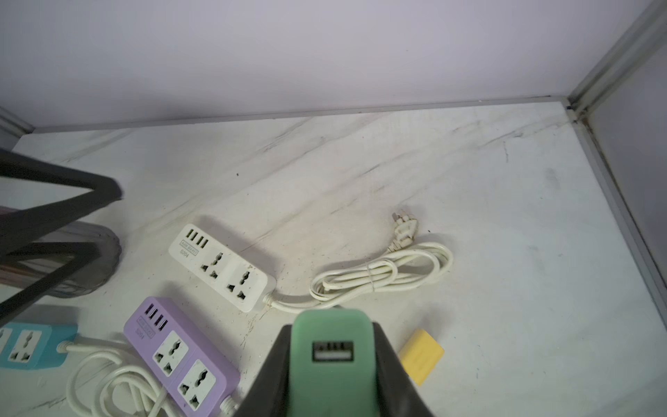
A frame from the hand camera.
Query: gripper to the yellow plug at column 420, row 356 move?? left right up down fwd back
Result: right 3.6in, then down 5.6in, then forward 3.4in
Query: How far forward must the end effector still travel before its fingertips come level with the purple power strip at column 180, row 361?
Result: 4.1in
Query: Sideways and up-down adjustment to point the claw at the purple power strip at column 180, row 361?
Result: left 6.9in, then down 7.4in
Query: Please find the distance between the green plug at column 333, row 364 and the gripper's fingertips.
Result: 0.9in
